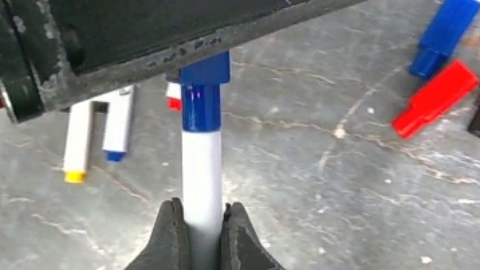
Q1. Give me the longest visible dimension of the red cap near x=455, y=81. Say it as you would aloud.
A1. three centimetres

Q2. i wonder if the red cap near x=455, y=81 is wider than 3 centimetres
A2. nope

Q3. How far does the red cap near x=455, y=81 lie from the point of view of this shot? Say it as you would aloud.
A3. nineteen centimetres

